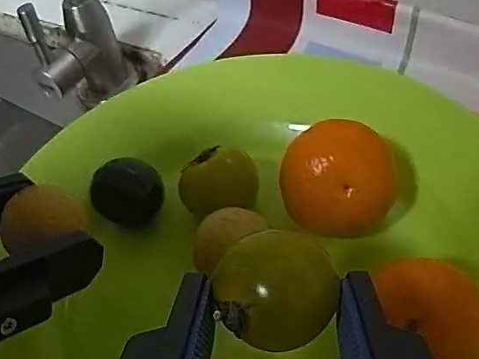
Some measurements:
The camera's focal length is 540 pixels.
Would pulling the larger green fruit located at (274, 282) toward the dark round fruit located at (125, 192) mean dragging it to the right in the image?
Answer: No
If the camera panned left, would the dark round fruit located at (125, 192)'s distance from the centre of the view grow?
Answer: No
Suppose the larger green fruit located at (274, 282) and the dark round fruit located at (125, 192) traded spots. Would the larger green fruit located at (274, 282) then be nearer the camera than the dark round fruit located at (125, 192)?
Answer: No
A time-of-flight sensor at the camera times light round trips. Which gives the longer round trip: the dark round fruit located at (125, 192) or the larger green fruit located at (274, 282)?
Answer: The dark round fruit
